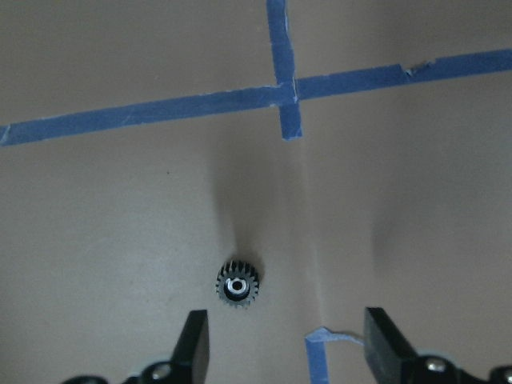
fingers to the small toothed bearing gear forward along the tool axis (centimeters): 2.9
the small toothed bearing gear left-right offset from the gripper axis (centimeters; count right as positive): -2.2
